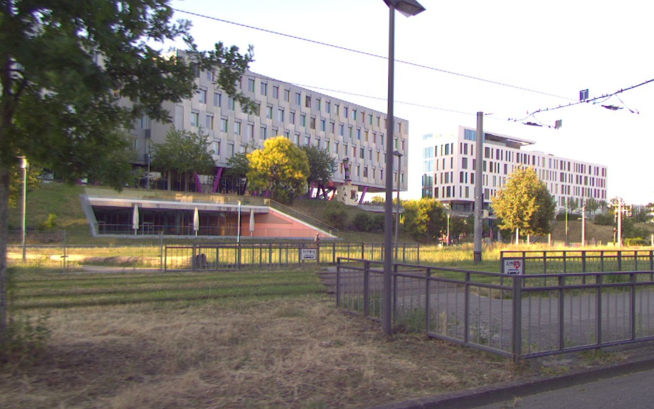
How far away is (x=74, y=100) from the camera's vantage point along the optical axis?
392 cm

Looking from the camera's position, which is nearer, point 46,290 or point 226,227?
point 46,290

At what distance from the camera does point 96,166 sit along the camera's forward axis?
5.86m

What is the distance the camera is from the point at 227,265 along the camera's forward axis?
16143mm

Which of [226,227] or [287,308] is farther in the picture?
[226,227]

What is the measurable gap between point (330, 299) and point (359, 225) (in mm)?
61043

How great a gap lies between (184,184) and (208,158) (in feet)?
15.5

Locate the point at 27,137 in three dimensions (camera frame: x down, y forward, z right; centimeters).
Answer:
(-64, 510, -298)

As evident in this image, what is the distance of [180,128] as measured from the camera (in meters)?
71.1

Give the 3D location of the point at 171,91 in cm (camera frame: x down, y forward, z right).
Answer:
(-110, 524, -159)

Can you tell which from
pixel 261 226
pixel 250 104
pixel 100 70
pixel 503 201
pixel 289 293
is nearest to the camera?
pixel 100 70

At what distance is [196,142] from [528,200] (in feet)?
142

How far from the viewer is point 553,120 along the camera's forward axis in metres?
20.7

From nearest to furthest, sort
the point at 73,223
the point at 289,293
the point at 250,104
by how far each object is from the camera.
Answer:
the point at 250,104 < the point at 289,293 < the point at 73,223

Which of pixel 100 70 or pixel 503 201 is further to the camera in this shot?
pixel 503 201

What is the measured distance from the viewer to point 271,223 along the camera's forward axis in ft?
224

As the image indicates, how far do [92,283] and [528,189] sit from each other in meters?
57.5

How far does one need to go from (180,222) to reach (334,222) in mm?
19722

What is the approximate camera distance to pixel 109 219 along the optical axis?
60.4 m

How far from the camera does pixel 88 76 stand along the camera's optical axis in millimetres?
4628

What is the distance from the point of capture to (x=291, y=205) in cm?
7126

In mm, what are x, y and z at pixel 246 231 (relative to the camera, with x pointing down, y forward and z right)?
(3577, 69593, -11130)

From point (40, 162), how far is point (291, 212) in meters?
61.7
